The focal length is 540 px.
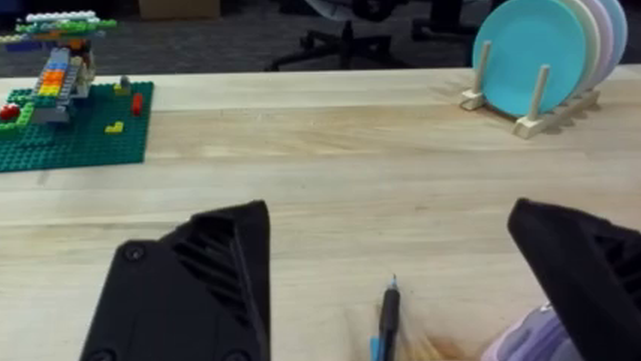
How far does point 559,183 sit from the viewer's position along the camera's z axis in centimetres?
50.1

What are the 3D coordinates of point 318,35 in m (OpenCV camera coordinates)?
(-0.015, -0.748, 2.813)

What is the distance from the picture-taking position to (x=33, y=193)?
45.6cm

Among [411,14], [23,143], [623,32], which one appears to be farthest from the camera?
[411,14]

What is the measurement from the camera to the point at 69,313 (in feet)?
1.174

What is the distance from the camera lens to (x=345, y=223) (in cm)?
44.6

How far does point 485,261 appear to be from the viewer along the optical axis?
0.420 m

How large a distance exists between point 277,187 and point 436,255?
14.6 cm

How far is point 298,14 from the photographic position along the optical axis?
129.82 inches

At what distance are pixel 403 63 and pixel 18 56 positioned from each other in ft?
6.577

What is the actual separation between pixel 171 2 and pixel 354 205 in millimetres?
3017

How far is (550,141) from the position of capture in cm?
55.7

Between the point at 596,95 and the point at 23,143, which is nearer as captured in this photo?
the point at 23,143

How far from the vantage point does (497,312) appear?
38.2cm

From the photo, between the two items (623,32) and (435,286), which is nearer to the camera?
(435,286)

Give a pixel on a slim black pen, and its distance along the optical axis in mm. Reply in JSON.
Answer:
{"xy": [387, 324], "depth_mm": 357}

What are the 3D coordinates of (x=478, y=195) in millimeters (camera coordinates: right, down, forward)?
(134, 13, 482)

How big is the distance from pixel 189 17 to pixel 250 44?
0.550 m
